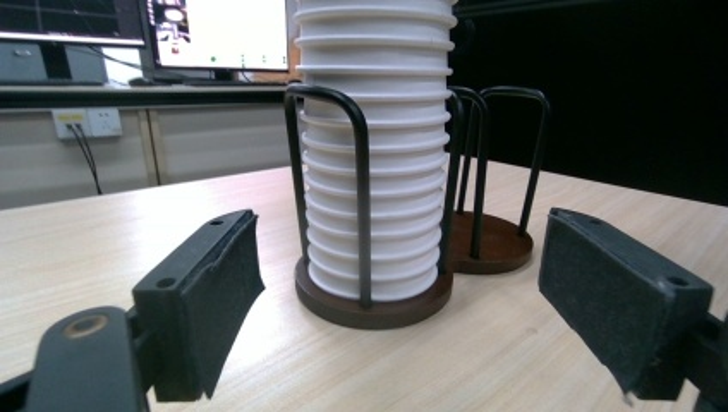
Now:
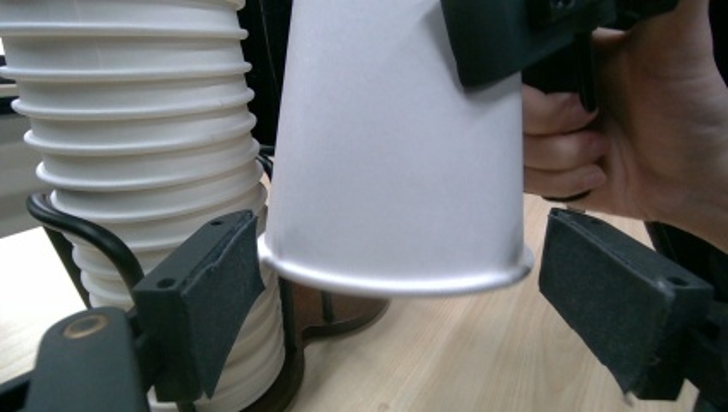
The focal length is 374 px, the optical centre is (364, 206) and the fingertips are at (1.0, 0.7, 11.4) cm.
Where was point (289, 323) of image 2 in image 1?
[444, 249]
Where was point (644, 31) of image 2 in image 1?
out of view
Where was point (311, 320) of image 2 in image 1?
[459, 255]
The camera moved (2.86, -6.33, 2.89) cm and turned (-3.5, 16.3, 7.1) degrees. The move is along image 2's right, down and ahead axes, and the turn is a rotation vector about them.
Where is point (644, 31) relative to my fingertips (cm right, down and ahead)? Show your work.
In image 1: out of view, so can't triangulate
Estimated depth ≈ 13.7 cm
Right of the camera ≈ 10.4 cm
Down from the camera ≈ -6.5 cm
Offset = (right, down, depth) − fingertips = (10.4, -6.5, 13.7) − (1.0, 0.7, 11.4) = (9.4, -7.2, 2.3) cm
Is that point where the fingertips would close? no
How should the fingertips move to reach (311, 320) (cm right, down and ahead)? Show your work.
In image 1: (459, 255)
Lens distortion: small
Corrected for the turn = (459, 255) rotated by (3.5, -16.3, -7.1) degrees = (354, 225)
Shift in y = 225 − 320 = -95 px
Pixels from centre = 225 − 206 = 19 px
Depth = (focal length × move down − pixels from centre × move ahead) ÷ shift = (374 × (-6.33) − 19 × 2.89) ÷ (-95) = (-2367.42 − 54.91) ÷ (-95) = -2422.33 ÷ (-95) = 25.5 cm
Right of the camera = (x − centre x) × depth ÷ focal length = (311 − 364) × 25.5 ÷ 374 = -3.6 cm
Down from the camera = (y − centre y) × depth ÷ focal length = (320 − 206) × 25.5 ÷ 374 = 7.8 cm
Offset = (right, down, depth) − fingertips = (-3.6, 7.8, 25.5) − (1.0, 0.7, 11.4) = (-4.6, 7.1, 14.1) cm
Is that point where the fingertips would close? no
